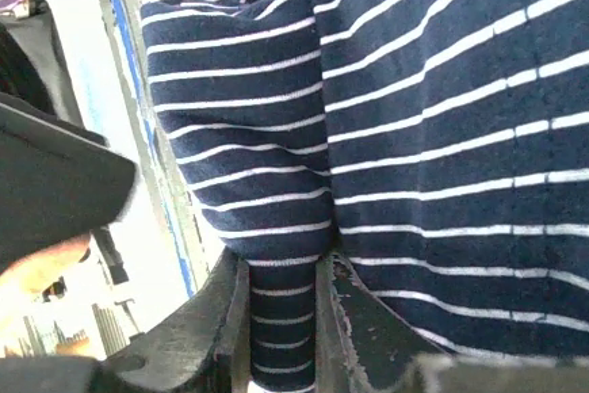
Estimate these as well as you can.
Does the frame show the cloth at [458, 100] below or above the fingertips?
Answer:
above
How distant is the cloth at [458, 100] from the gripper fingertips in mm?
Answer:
roughly 69 mm
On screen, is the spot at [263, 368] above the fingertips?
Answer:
no
